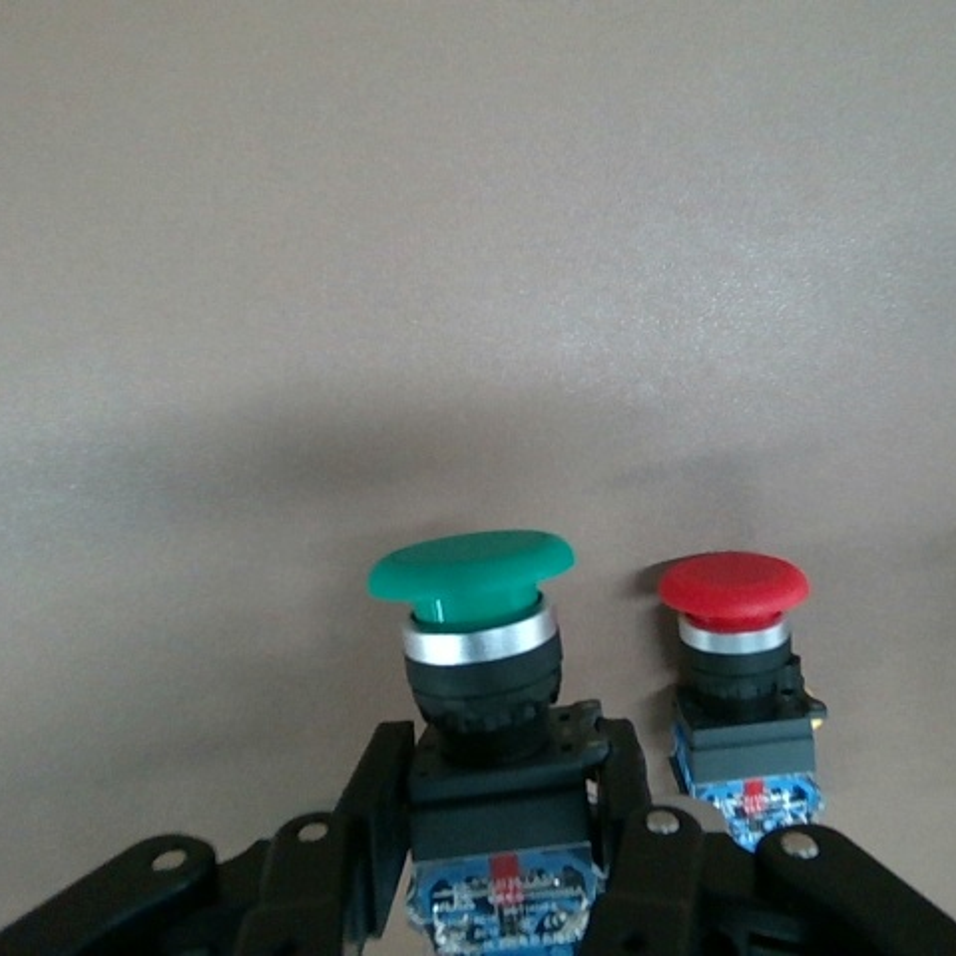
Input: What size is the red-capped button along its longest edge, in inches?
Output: 1.5 inches
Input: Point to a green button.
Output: x=473, y=578
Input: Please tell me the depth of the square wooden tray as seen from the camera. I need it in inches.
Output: I can't find the square wooden tray in this picture.
